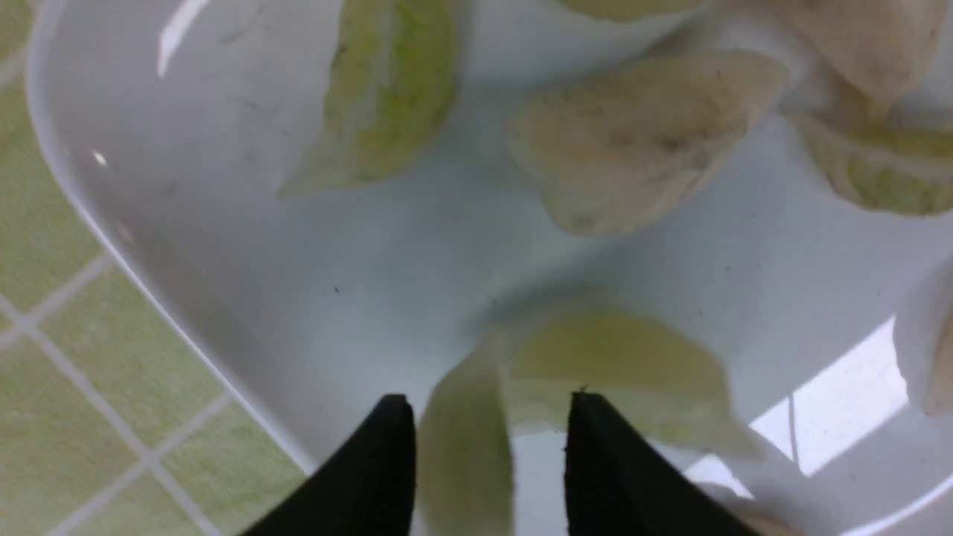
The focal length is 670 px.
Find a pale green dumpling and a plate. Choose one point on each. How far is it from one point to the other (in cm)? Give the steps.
Pale green dumpling: pixel (389, 97), depth ≈ 12.9 cm
Plate: pixel (332, 291), depth ≈ 14.7 cm
Difference in the image plane ≈ 4.0 cm
Depth difference = 14.7 - 12.9 = 1.8 cm
Total distance = sqrt(difference in the image plane^2 + depth difference^2) = sqrt(4.0^2 + 1.8^2) = 4.4 cm
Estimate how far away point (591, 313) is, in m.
0.152
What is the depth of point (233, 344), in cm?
15.3
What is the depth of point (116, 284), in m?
0.149
